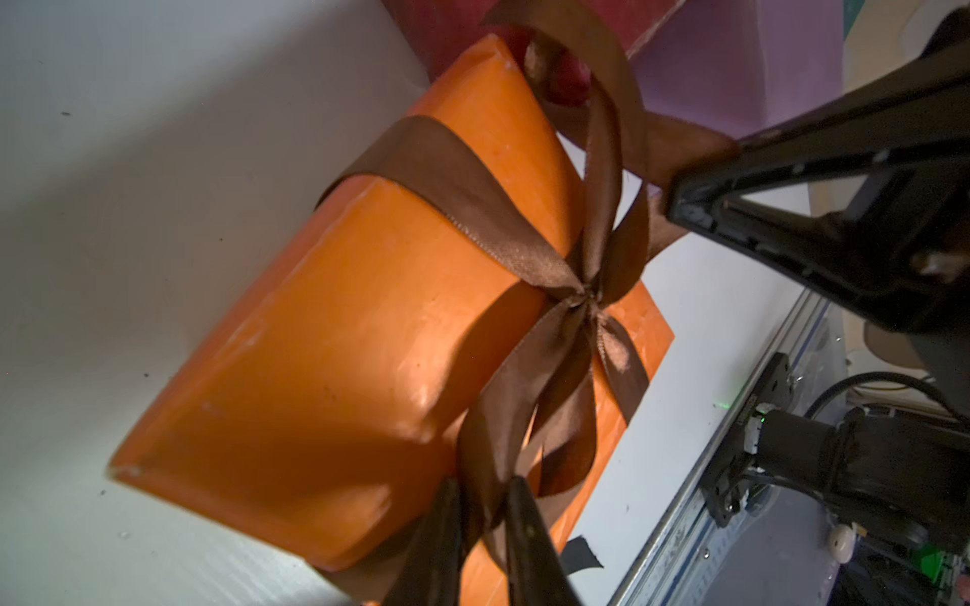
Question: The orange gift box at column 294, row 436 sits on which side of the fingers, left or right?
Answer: Pretty sure it's left.

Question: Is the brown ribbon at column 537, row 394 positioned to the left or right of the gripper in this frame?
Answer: Right.

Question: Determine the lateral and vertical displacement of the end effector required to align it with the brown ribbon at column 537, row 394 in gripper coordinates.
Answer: Move the gripper 1.5 centimeters to the right and 2.3 centimeters up.

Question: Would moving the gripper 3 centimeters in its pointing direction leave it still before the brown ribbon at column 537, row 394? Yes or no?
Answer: no

